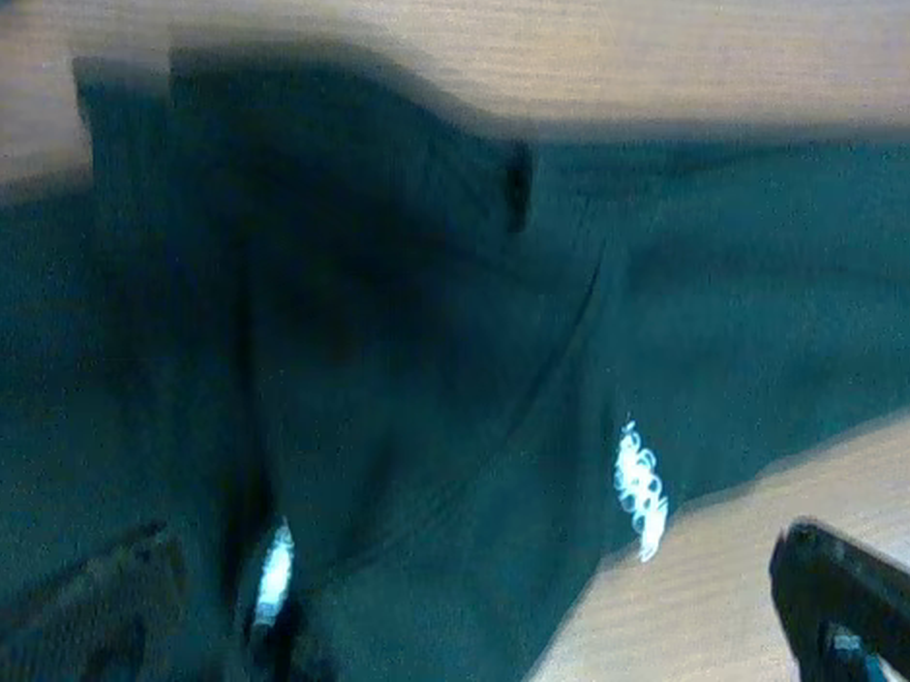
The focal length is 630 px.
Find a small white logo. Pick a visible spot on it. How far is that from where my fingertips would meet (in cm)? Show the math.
Where the fingertips would meet: at (474, 557), depth ≈ 9.5 cm
Small white logo: at (637, 485), depth ≈ 24.6 cm
Forward = object depth − fingertip depth = 24.6 − 9.5 = 15.1 cm
Right of the fingertips ≈ 6.2 cm
Down from the fingertips ≈ 2.5 cm
Distance = √(forward² + right² + down²) = √(15.1² + 6.2² + 2.5²) = 16.5 cm
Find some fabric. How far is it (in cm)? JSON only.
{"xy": [349, 320], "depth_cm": 22.1}
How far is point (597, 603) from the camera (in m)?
0.232
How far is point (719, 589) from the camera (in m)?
0.250
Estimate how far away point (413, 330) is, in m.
0.228
